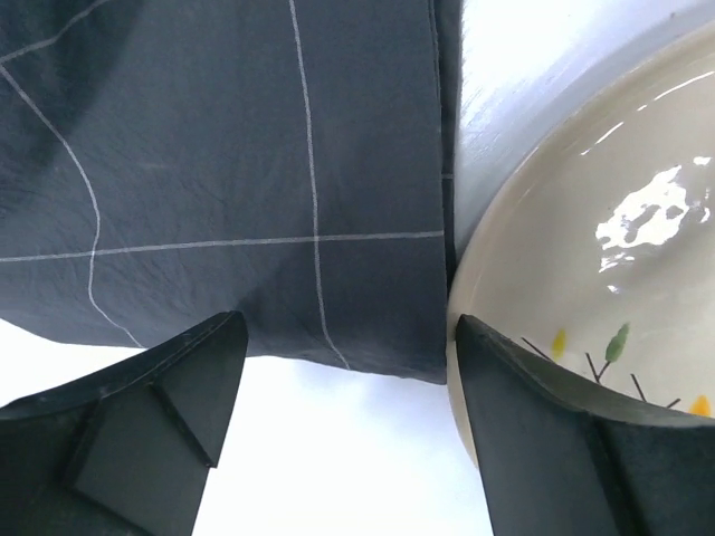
distance camera to pixel x=632, y=103: 11.7 centimeters.
pixel x=160, y=80 depth estimate: 15.0 centimeters.
Euclidean distance pixel x=265, y=342 to pixel x=632, y=103: 14.6 centimeters.
